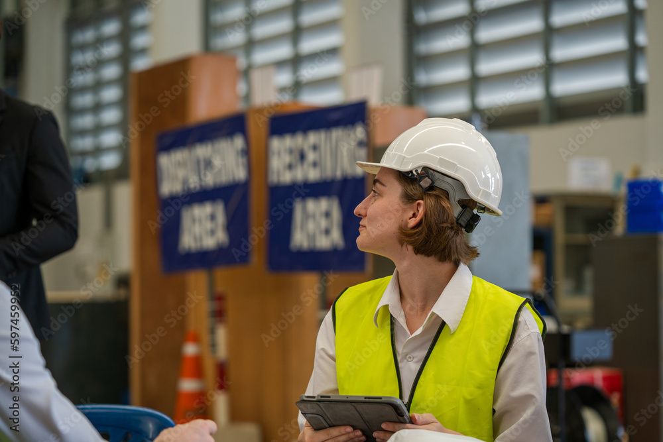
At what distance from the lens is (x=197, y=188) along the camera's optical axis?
5855 mm

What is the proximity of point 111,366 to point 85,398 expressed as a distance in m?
0.40

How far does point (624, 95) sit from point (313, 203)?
464 cm

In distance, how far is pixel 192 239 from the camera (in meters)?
5.88

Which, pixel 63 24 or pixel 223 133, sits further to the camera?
pixel 63 24

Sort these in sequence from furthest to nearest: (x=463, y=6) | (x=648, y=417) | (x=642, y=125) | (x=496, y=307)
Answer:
(x=463, y=6) → (x=642, y=125) → (x=648, y=417) → (x=496, y=307)

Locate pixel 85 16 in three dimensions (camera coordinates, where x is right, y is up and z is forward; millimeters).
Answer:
(-4589, 3804, 13539)

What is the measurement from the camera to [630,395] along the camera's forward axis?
16.7ft

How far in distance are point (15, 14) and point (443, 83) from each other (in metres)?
8.35

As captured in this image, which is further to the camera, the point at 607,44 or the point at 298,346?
the point at 607,44

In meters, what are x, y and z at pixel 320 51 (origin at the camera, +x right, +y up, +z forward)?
(-0.16, 2.44, 10.47)

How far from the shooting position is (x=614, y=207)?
8203mm

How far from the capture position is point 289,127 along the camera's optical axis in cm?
527

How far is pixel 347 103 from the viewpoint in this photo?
4930 mm

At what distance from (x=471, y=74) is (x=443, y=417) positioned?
809 cm

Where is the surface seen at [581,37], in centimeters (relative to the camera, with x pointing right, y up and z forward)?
(288, 211, 836)

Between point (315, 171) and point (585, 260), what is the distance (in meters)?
4.74

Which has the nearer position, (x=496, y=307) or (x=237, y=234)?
(x=496, y=307)

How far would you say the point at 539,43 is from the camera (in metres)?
8.70

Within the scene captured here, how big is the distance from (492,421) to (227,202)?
4028mm

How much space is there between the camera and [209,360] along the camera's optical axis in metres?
6.13

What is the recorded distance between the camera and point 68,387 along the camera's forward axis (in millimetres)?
6535

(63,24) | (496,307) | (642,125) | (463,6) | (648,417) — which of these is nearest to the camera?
(496,307)
